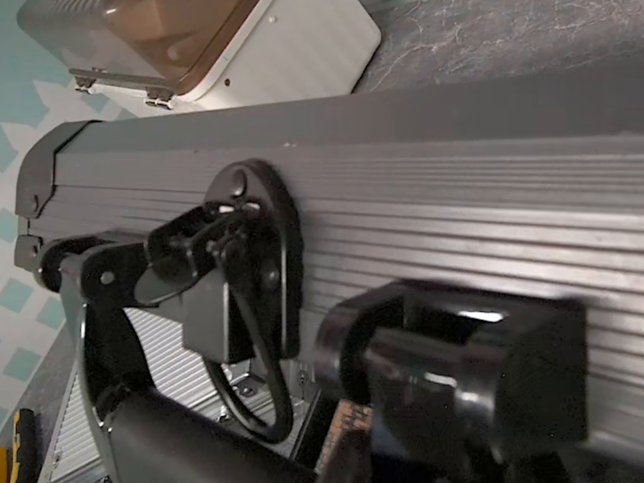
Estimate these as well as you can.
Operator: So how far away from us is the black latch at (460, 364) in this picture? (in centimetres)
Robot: 7.7
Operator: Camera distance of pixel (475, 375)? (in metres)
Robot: 0.075
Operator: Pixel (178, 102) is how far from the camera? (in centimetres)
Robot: 51.7
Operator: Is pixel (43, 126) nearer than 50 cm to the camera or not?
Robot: Nope
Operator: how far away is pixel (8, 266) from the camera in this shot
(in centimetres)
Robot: 80.8
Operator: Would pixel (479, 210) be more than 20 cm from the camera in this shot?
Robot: Nope
